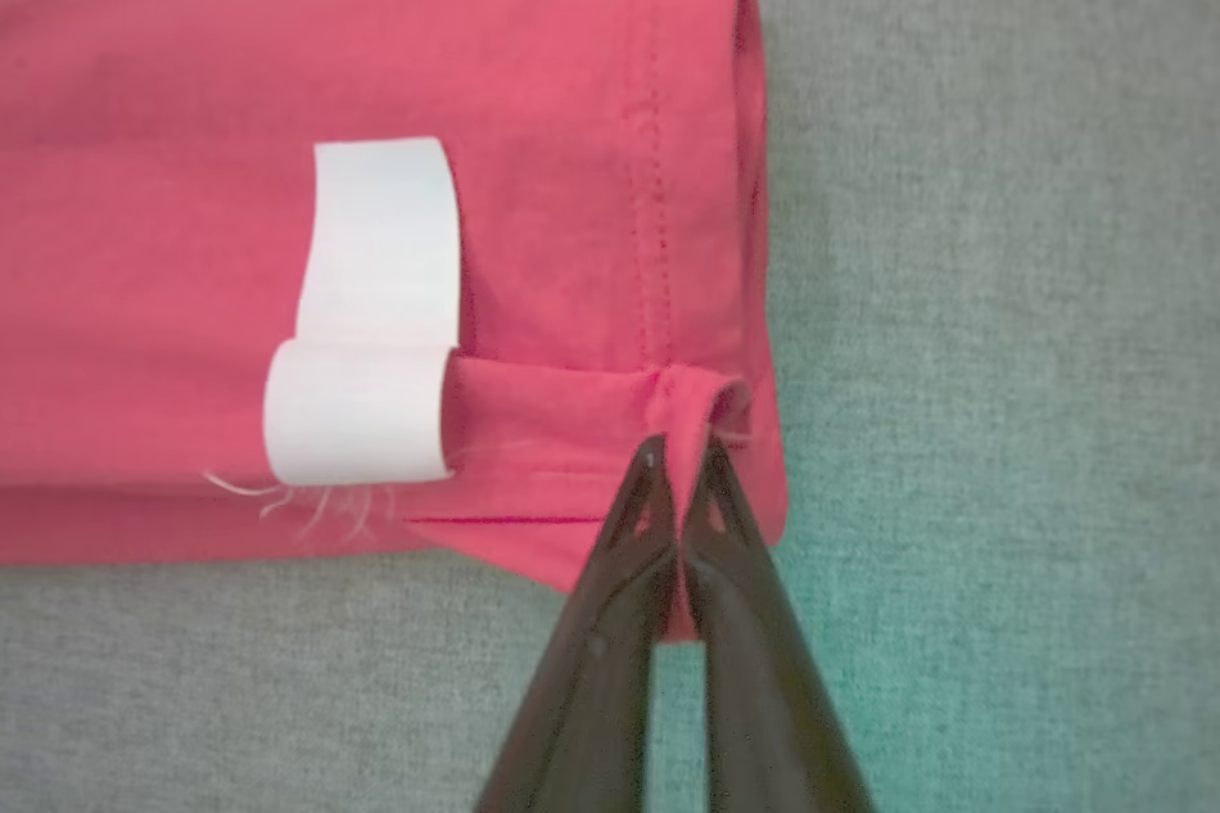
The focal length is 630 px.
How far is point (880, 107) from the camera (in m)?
0.13
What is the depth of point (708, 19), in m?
0.10
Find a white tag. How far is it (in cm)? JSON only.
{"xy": [353, 384], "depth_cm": 9.5}
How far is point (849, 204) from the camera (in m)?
0.12
